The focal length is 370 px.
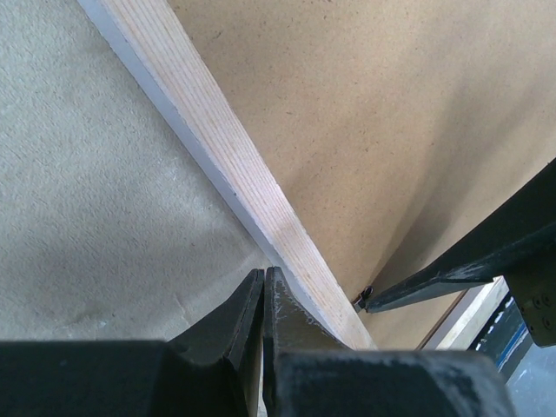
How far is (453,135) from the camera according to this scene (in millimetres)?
214

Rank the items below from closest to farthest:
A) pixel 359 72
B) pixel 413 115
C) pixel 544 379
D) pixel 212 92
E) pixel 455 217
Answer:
pixel 212 92 < pixel 359 72 < pixel 413 115 < pixel 455 217 < pixel 544 379

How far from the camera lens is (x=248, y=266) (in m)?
0.161

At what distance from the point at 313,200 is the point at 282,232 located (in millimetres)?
31

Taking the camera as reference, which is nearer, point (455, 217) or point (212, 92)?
point (212, 92)

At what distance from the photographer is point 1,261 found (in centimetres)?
11.0

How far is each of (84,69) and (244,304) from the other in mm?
80

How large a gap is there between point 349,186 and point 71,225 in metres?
0.117

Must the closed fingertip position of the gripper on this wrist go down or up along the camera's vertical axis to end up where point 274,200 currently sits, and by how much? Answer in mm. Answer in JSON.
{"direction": "up", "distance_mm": 29}

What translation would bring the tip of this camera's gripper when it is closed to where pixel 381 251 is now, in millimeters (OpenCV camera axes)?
(62, -2, 59)

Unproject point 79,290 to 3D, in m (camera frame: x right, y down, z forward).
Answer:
(-0.066, 0.027, 0.125)

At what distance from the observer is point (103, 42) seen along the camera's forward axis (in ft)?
0.353

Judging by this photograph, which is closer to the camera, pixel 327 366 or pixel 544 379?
pixel 327 366

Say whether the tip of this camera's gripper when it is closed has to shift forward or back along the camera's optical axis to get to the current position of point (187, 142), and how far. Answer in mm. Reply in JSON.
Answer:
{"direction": "back", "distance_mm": 23}

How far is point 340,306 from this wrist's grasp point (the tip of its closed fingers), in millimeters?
48

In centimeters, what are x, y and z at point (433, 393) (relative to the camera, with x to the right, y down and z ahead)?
(1.3, 1.5, 3.0)

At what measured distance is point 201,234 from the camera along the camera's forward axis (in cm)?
14.4

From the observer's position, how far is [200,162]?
0.131 meters

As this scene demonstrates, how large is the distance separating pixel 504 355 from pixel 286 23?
394 millimetres

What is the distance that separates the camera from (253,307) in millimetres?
100

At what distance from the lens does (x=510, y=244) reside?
0.151m

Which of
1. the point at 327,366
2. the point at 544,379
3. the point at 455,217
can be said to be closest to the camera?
the point at 327,366

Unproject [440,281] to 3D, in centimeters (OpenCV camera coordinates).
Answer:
(7.5, 3.4, 17.1)

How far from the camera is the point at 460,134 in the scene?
21.8 cm

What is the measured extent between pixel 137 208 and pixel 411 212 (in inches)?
5.94

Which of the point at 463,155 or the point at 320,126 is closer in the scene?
the point at 320,126
